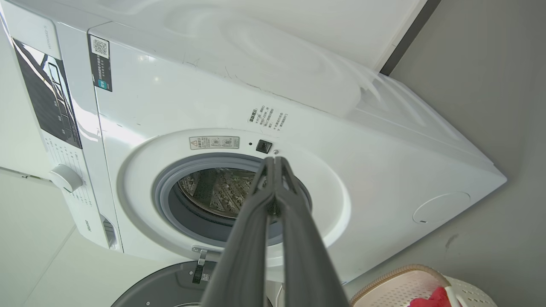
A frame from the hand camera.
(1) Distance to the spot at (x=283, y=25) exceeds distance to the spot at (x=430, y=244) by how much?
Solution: 0.228 m
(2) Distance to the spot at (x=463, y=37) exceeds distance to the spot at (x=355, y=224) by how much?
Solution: 0.108 m
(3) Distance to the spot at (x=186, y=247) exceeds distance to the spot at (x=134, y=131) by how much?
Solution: 0.272 m
